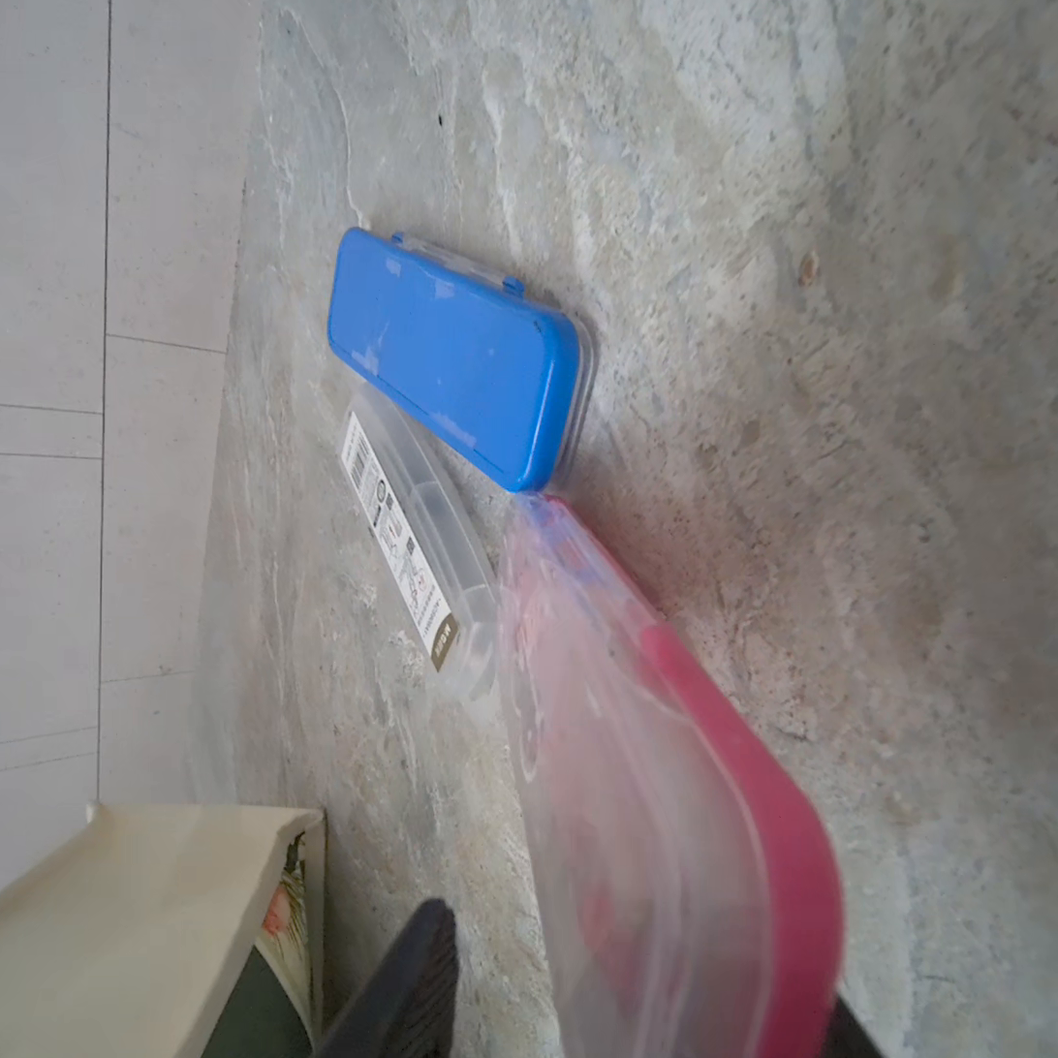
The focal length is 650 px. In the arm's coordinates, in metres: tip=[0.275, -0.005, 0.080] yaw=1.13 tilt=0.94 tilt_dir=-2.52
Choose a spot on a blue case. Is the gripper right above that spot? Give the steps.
Blue case: pixel (476, 358)
Where the gripper would land: (834, 792)
Gap right in the image ≈ -0.110 m
Gap up in the image ≈ 0.099 m
Image right, in the arm's axes = (cos(yaw), sin(yaw)) = (cos(1.13), sin(1.13)) = (0.427, 0.904)
Image up, in the arm's axes = (-sin(yaw), cos(yaw)) = (-0.904, 0.427)
Move = gap right · image right + gap up · image up = -0.110 · (0.427, 0.904) + 0.099 · (-0.904, 0.427) = (-0.136, -0.057) m
Goal = tip + move = (0.275, -0.005) + (-0.136, -0.057) = (0.139, -0.062) m
Distance to move = √((-0.136)² + (-0.057)²) = 0.147 m
Lined up (within 0.02 m)? 0.147 ≥ 0.02, so no
